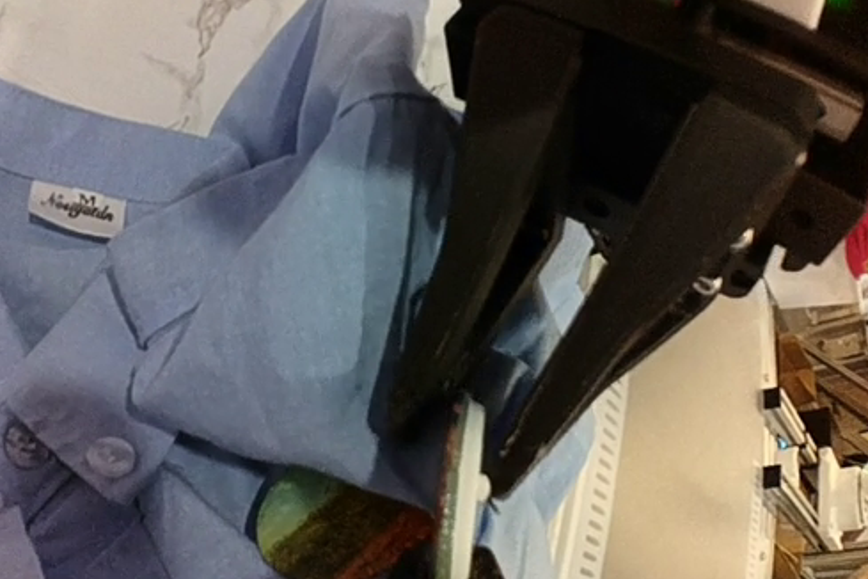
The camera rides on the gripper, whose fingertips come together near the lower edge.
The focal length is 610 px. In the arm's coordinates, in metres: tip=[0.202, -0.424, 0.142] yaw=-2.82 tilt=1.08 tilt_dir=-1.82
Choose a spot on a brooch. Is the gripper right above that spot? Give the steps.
Brooch: pixel (457, 501)
Where the gripper would land: (169, 523)
Offset right in the image ≈ -0.012 m, ignoring height (the point only appears right of the landing spot because of the viewpoint)
Offset up in the image ≈ 0.012 m
Image right, in the arm's axes = (cos(yaw), sin(yaw)) = (cos(-2.82), sin(-2.82)) = (-0.949, -0.316)
Image up, in the arm's axes = (-sin(yaw), cos(yaw)) = (0.316, -0.949)
Move = offset right · image right + offset up · image up = -0.012 · (-0.949, -0.316) + 0.012 · (0.316, -0.949) = (0.015, -0.008) m
Goal = tip + move = (0.202, -0.424) + (0.015, -0.008) = (0.217, -0.432) m
Distance to move = √(0.015² + (-0.008)²) = 0.017 m
Lined up (within 0.02 m)? 0.017 < 0.02, so yes
